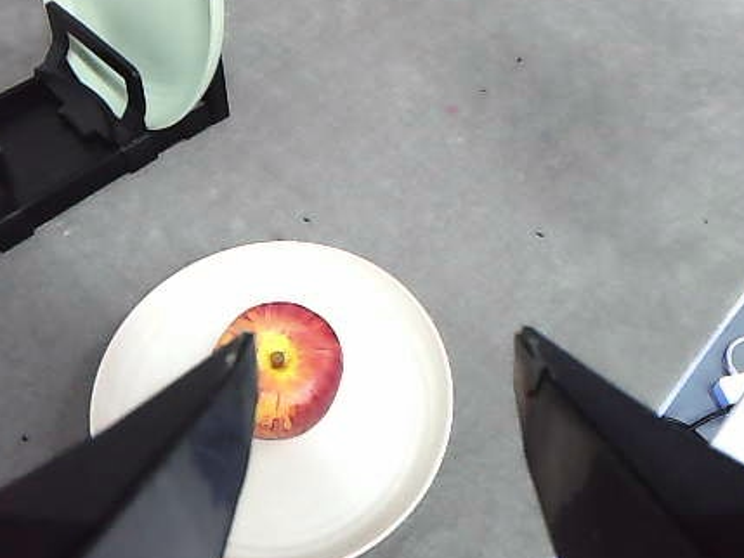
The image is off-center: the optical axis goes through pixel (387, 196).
Using camera axes x right, y up, z forward, what displacement in centimeters would take the gripper's fingertips to the apple? -5.8, -6.8, 30.8
